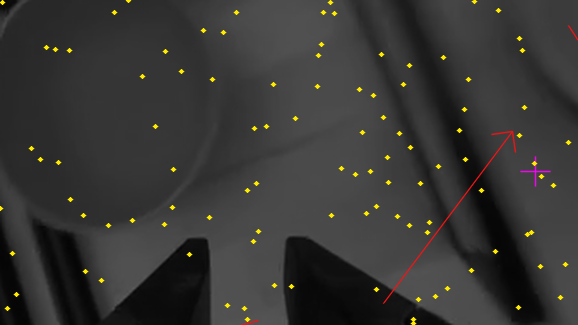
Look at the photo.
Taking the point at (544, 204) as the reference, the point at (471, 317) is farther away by 4.7 cm.
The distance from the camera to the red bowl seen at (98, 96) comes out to 35.8 cm.
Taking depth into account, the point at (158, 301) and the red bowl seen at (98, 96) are 31.3 cm apart.
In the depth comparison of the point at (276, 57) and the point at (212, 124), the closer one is the point at (212, 124).
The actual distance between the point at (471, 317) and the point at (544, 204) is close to 8.4 cm.
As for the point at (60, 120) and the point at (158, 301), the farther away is the point at (60, 120).
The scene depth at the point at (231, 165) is 35.2 cm.
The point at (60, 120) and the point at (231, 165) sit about 11.9 cm from each other.
